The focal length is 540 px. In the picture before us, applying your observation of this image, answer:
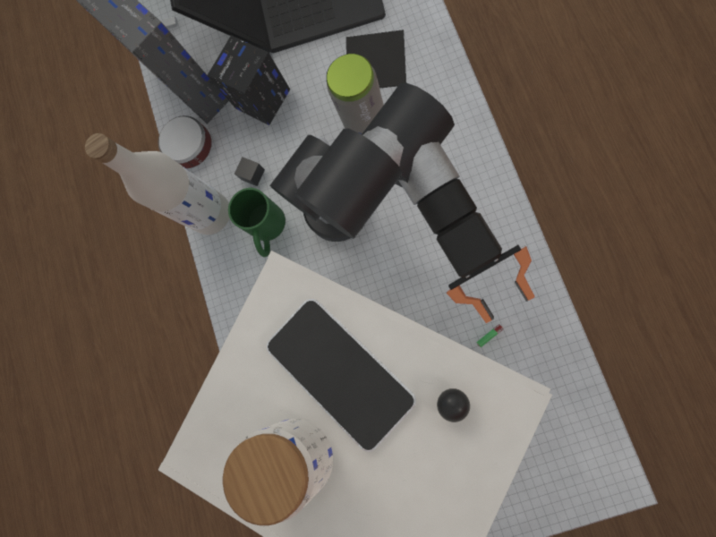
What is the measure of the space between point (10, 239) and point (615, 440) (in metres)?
1.821

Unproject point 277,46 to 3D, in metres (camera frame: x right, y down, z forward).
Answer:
(-0.140, -0.385, 0.930)

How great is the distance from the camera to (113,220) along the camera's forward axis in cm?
169.5

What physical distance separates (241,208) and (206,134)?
6.23 inches

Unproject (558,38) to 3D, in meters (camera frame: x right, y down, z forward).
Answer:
(0.580, -0.665, 1.551)

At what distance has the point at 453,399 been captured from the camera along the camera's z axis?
500 millimetres

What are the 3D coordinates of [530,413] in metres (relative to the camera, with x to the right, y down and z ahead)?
(0.165, 0.139, 0.515)

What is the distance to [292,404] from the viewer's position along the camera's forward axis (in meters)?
0.554

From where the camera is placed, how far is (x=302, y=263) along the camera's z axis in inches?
34.35

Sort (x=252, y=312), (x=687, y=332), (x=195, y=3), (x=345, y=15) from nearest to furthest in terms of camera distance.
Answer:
(x=252, y=312), (x=195, y=3), (x=345, y=15), (x=687, y=332)

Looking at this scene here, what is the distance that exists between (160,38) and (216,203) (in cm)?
24.5

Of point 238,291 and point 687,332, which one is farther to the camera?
point 687,332

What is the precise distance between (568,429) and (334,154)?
528mm

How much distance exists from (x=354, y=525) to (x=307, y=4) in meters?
0.823

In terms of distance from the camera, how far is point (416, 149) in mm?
563

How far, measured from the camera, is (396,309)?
2.742ft

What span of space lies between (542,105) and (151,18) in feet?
3.757

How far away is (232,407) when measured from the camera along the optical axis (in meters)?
0.564

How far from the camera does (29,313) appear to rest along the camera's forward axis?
1.691m

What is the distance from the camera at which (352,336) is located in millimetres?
547

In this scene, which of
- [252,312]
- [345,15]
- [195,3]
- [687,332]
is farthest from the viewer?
[687,332]

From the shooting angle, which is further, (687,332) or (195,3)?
(687,332)

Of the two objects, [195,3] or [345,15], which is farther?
[345,15]
